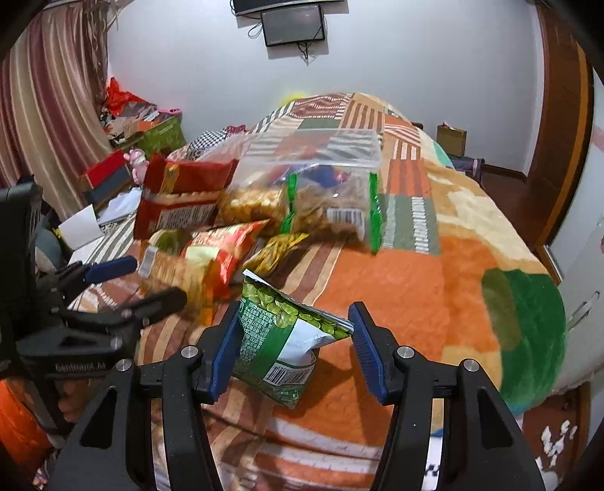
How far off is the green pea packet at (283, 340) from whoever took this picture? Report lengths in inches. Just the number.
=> 3.8
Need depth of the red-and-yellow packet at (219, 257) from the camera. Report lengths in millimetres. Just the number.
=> 178
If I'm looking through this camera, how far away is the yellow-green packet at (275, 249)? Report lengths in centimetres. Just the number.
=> 19.1
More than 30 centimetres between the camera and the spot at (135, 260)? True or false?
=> False
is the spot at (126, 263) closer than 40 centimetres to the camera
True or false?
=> True
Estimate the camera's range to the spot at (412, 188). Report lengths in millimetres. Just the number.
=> 304
